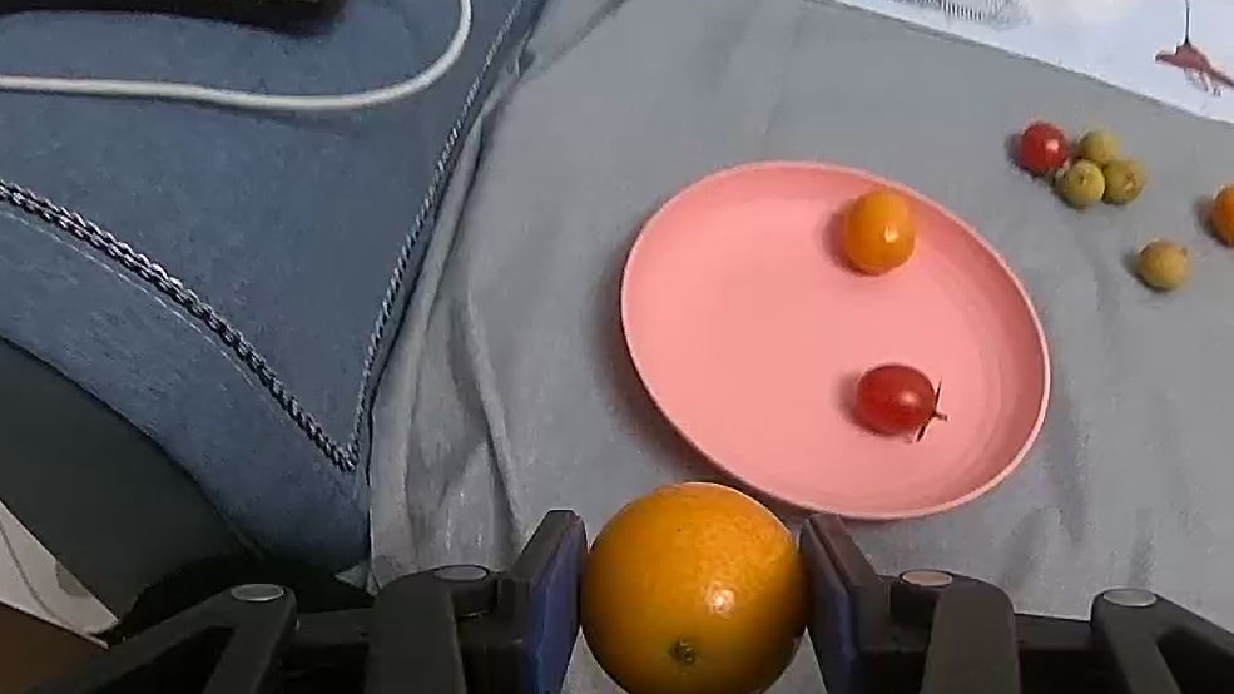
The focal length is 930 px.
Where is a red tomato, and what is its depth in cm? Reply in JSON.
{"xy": [1040, 145], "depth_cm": 52.9}
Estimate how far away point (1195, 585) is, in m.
0.37
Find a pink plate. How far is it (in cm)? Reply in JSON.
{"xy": [724, 325], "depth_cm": 41.7}
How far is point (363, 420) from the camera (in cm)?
32.8
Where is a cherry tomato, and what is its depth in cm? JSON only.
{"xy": [893, 400], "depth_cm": 38.4}
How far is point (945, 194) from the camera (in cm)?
51.3
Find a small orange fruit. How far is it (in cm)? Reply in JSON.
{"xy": [877, 231], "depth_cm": 44.1}
